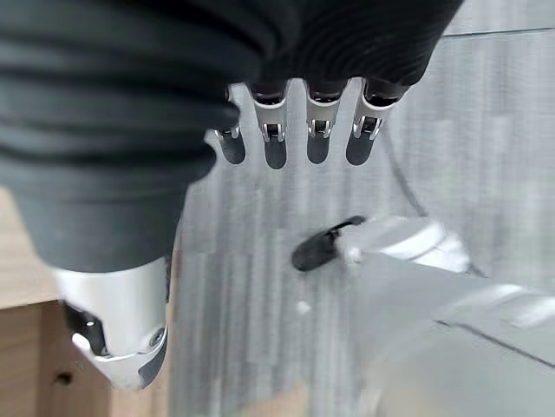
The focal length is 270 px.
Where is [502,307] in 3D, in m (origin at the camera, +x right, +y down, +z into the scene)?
(0.129, 0.046, 0.148)

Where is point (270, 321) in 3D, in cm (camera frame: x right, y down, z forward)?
(1.4, 23.9, 65.6)

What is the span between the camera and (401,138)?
0.601 metres

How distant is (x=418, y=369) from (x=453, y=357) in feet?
0.058

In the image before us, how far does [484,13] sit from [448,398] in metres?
0.780

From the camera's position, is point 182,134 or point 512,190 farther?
point 512,190

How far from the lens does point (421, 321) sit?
0.168m

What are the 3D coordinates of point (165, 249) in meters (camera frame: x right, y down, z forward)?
(-0.025, 0.007, 0.069)

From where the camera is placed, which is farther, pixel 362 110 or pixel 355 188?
pixel 355 188

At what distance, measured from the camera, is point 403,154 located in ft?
1.966

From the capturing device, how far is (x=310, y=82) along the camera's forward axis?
0.122 meters

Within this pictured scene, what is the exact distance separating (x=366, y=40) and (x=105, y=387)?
86.3 centimetres

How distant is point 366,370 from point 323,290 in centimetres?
47.0

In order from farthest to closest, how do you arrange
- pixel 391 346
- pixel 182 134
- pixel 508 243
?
pixel 508 243 → pixel 391 346 → pixel 182 134

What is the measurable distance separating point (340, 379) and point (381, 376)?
0.542m

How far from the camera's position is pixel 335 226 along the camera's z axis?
0.628 metres

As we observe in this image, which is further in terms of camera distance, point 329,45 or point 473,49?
point 473,49

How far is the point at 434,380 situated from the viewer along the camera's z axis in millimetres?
129

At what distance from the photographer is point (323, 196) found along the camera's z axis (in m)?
0.636

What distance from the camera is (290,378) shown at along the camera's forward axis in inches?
25.20

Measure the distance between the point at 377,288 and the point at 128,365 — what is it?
22.2 centimetres

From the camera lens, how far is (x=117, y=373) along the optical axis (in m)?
0.084

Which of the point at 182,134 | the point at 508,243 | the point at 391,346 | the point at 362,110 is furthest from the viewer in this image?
the point at 508,243
